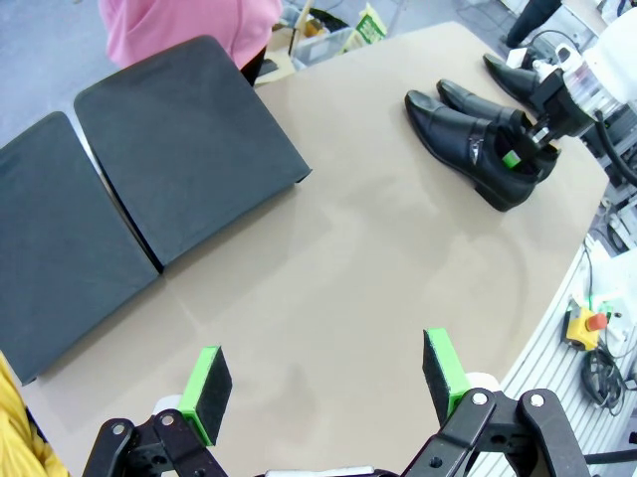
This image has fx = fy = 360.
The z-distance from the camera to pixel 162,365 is 379 mm.
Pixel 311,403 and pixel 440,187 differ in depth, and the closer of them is pixel 311,403.
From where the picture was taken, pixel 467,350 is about 464 mm away.
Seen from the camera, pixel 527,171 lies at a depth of 514 mm.
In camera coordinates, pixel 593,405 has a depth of 616 mm.
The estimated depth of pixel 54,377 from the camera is 336 mm.
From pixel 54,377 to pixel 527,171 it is 743 mm.
